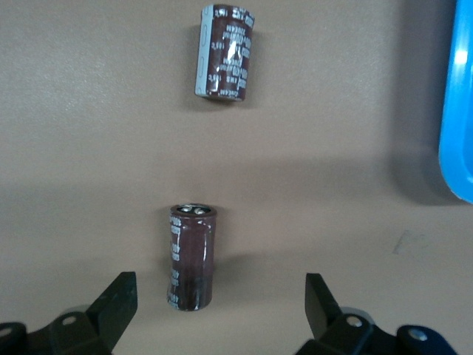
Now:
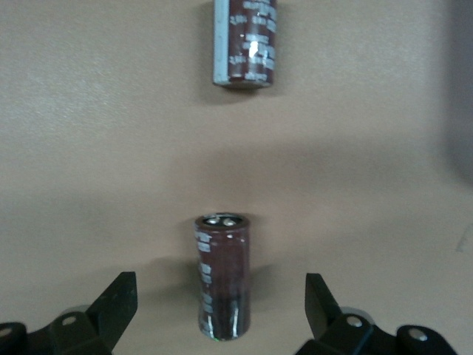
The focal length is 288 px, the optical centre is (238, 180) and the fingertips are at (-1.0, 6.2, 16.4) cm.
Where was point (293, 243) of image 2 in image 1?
[254, 236]
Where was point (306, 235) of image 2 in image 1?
[266, 230]
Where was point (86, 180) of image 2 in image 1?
[80, 165]
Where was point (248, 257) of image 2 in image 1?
[213, 243]
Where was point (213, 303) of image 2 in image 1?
[179, 278]
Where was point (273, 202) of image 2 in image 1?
[239, 198]
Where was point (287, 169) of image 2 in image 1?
[254, 171]
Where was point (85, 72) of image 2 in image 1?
[87, 74]
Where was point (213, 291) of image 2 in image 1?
[180, 267]
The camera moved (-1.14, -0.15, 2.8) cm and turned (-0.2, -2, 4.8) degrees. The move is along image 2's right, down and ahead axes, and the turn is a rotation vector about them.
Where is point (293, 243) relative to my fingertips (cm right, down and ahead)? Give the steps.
In image 1: (254, 236)
Lens distortion: small
Without the rotation = (254, 236) rotated by (0.2, 2, -4.8) degrees = (269, 233)
Shift in x = 269 - 293 = -24 px
Pixels from centre = 269 - 238 = 31 px
Depth = (focal length × move right - pixels from centre × move ahead) / shift = (288 × (-1.14) - 31 × 2.8) / (-24) = (-328.32 - 86.8) / (-24) = -415.12 / (-24) = 17.3 cm
Right of the camera = (x - centre x) × depth / focal length = (293 - 238) × 17.3 / 288 = 3.3 cm
Down from the camera = (y - centre y) × depth / focal length = (243 - 180) × 17.3 / 288 = 3.8 cm
From the fingertips = (right, down, depth) - fingertips = (3.3, 3.8, 17.3) - (-1.0, 6.2, 16.4) = (4.3, -2.4, 0.9) cm
If I closed now, would that point be between the fingertips? no
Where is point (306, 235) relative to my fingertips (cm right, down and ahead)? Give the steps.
In image 1: (266, 230)
Lens distortion: small
Without the rotation = (266, 230) rotated by (0.2, 2, -4.8) degrees = (280, 226)
Shift in x = 280 - 306 = -26 px
Pixels from centre = 280 - 238 = 42 px
Depth = (focal length × move right - pixels from centre × move ahead) / shift = (288 × (-1.14) - 42 × 2.8) / (-26) = (-328.32 - 117.6) / (-26) = -445.92 / (-26) = 17.2 cm
Right of the camera = (x - centre x) × depth / focal length = (306 - 238) × 17.2 / 288 = 4.1 cm
Down from the camera = (y - centre y) × depth / focal length = (235 - 180) × 17.2 / 288 = 3.3 cm
From the fingertips = (right, down, depth) - fingertips = (4.1, 3.3, 17.2) - (-1.0, 6.2, 16.4) = (5.1, -2.9, 0.8) cm
If I closed now, would that point be between the fingertips? no
